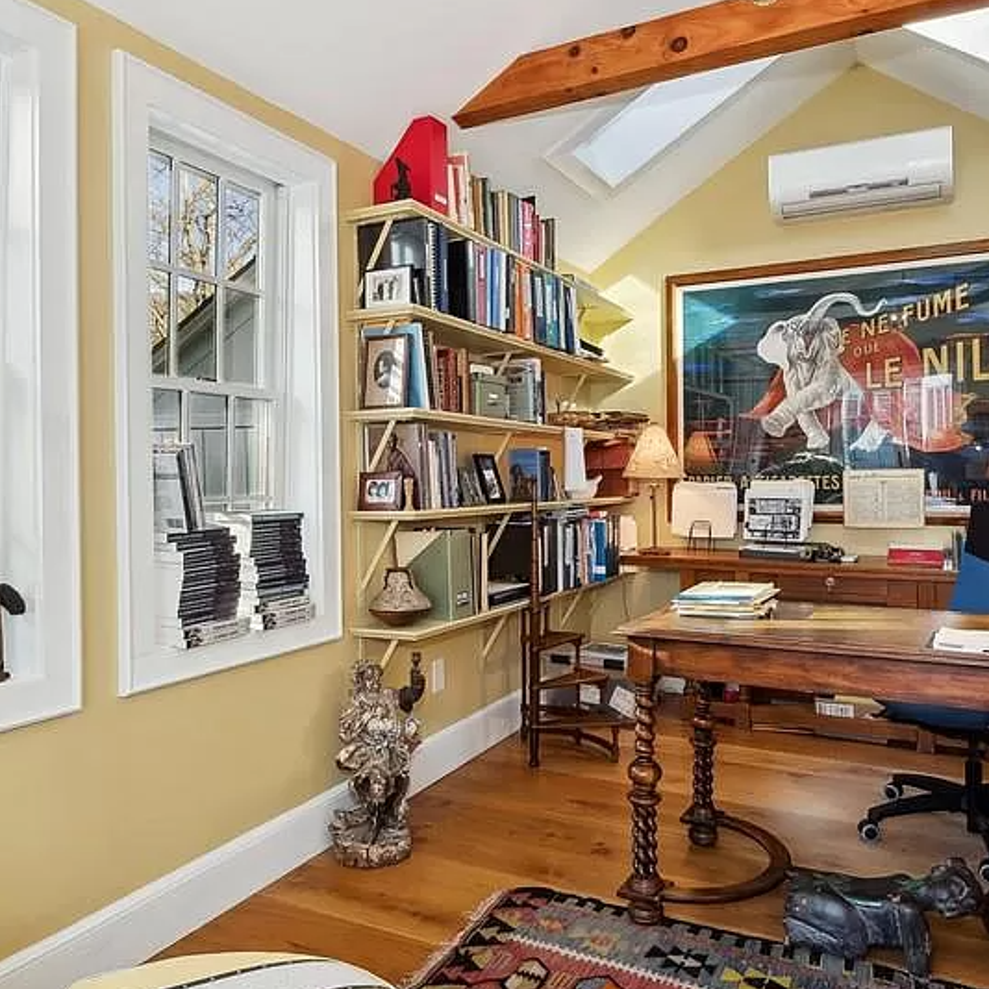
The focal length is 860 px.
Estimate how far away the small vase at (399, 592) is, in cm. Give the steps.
Edge pixels: (408, 570), (381, 621)
Real size ≈ 19.9 cm
Size in pixels = √((408 − 381)² + (621 − 570)²) = 58 px
Depth = focal length × real size ÷ size in pixels = 860 × 19.9 ÷ 58 = 295.1 cm
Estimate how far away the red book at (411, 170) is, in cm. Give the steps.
Edge pixels: (431, 115), (431, 209)
Real size ≈ 32.4 cm
Size in pixels = 209 − 115 = 94 px
Depth = focal length × real size ÷ size in pixels = 860 × 32.4 ÷ 94 = 296.4 cm
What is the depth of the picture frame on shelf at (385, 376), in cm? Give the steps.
Edge pixels: (388, 334), (383, 409)
Real size ≈ 25.1 cm
Size in pixels = √((388 − 383)² + (409 − 334)²) = 75 px
Depth = focal length × real size ÷ size in pixels = 860 × 25.1 ÷ 75 = 287.8 cm
